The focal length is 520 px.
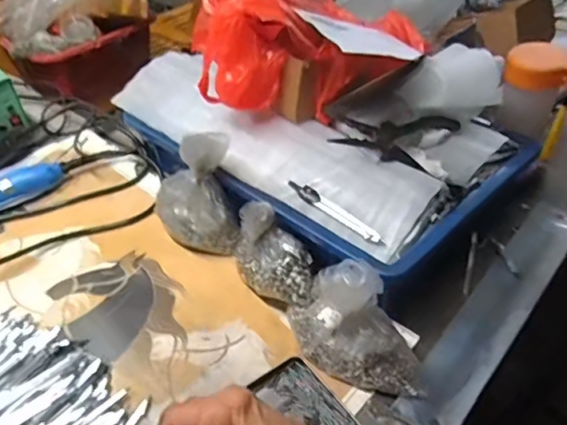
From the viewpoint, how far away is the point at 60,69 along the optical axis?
1.007 m

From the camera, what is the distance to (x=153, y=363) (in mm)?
477

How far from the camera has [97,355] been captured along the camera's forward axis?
0.485m

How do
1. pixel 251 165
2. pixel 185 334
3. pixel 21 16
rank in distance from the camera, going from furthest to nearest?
pixel 21 16, pixel 251 165, pixel 185 334

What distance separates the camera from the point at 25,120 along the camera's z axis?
2.516 ft

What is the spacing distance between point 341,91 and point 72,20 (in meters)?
0.687

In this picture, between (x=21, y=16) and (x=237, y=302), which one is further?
(x=21, y=16)

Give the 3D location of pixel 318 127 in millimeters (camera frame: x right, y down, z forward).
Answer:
(39, -94, 579)

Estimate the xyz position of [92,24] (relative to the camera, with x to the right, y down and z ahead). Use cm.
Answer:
(-37.8, -37.2, 103.4)

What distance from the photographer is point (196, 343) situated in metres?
0.493

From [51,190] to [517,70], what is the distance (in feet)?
1.943

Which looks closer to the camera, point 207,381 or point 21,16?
point 207,381

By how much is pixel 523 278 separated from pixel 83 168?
1.819 feet

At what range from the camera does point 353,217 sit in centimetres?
49.7

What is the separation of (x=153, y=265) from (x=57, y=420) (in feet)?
0.616

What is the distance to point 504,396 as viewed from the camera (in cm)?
135.6

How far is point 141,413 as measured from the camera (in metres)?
0.439

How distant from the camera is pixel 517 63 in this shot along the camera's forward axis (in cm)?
61.8

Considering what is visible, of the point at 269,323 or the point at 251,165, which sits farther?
the point at 251,165

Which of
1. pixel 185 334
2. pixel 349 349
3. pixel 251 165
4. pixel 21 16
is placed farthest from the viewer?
pixel 21 16

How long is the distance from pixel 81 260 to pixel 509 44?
0.658 m

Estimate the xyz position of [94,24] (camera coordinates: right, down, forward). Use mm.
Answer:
(-374, -373, 1037)

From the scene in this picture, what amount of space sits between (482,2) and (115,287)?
699 millimetres
